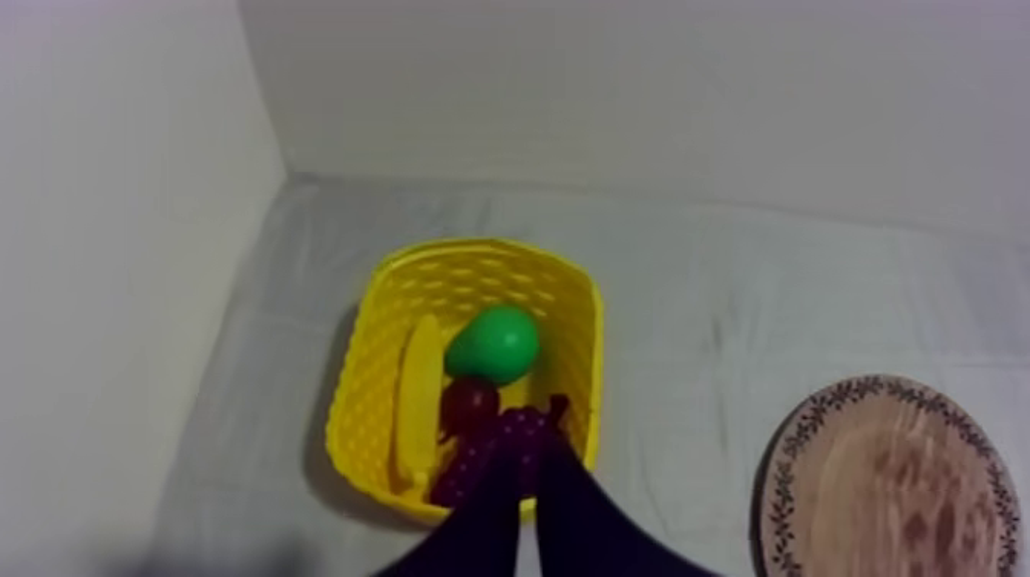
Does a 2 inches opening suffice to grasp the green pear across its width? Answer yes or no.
no
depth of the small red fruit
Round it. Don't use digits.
nineteen inches
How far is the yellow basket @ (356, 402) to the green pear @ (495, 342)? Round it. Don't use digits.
five inches
